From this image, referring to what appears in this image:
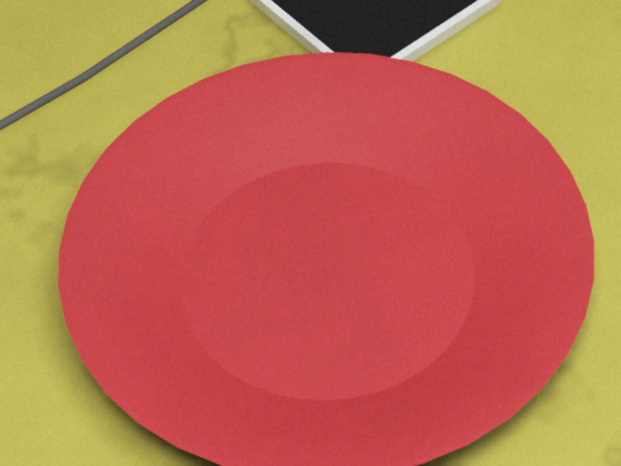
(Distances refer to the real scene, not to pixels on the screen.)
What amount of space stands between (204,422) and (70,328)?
0.173ft

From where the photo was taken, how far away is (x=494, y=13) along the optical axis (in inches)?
25.11

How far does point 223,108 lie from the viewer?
23.40 inches

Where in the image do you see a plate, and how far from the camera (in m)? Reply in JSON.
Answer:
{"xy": [326, 263], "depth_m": 0.566}

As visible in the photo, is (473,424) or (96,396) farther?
(96,396)

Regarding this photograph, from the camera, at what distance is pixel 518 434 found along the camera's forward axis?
1.733ft

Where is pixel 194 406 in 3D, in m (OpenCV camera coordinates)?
(-0.034, 0.051, 0.524)

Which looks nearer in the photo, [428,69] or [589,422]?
[589,422]

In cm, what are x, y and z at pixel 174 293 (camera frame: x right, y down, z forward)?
(-4.3, 1.9, 56.0)

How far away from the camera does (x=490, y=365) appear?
20.85 inches

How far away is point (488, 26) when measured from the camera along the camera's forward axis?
0.634 metres

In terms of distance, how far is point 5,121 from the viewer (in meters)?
0.612

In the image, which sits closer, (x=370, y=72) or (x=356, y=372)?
(x=356, y=372)

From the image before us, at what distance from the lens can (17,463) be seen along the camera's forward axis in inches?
20.86

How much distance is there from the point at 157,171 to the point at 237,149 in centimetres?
2.9

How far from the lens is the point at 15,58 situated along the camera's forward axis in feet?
2.081

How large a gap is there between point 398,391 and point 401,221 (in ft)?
0.219

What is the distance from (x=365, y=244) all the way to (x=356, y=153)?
3.7 cm
